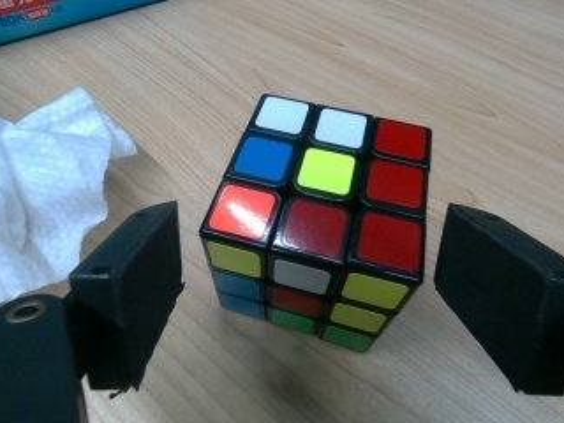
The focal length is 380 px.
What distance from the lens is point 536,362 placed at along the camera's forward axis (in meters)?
0.07

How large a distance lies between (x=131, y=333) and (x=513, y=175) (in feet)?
0.61

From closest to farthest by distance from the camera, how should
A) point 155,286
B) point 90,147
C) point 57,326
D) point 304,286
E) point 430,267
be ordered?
1. point 57,326
2. point 155,286
3. point 304,286
4. point 90,147
5. point 430,267

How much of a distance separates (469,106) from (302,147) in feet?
0.48

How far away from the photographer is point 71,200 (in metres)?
0.13

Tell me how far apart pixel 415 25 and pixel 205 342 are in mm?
241

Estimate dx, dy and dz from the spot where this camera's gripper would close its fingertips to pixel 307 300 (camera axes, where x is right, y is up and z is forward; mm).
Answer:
(2, -18, 1)

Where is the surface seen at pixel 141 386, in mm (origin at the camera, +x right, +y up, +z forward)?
(-47, -59, 125)

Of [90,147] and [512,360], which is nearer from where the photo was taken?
[512,360]

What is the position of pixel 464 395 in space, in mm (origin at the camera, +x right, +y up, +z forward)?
(61, -62, 129)

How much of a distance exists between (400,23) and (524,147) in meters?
0.12

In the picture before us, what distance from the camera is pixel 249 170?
3.94 inches

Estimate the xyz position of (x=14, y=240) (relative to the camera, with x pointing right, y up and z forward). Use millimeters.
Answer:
(-93, -10, 129)

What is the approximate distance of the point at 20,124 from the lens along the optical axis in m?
0.15

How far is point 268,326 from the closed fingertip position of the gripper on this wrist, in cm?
4.4

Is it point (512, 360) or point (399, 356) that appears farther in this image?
point (399, 356)

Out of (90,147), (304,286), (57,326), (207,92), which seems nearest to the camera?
(57,326)

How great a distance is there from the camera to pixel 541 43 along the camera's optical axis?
25.2 cm

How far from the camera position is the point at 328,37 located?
0.25 m

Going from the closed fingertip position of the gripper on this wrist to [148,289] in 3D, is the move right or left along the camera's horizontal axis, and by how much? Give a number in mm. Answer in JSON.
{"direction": "left", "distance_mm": 33}

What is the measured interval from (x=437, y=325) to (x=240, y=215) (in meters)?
0.09

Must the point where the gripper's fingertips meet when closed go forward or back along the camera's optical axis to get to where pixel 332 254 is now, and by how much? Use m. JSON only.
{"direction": "back", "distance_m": 0.019}

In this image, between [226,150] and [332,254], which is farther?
[226,150]

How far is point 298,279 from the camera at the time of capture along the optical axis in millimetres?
104

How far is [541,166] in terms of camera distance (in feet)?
0.62

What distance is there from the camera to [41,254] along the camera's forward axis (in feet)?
0.43

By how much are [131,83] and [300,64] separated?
9.9 cm
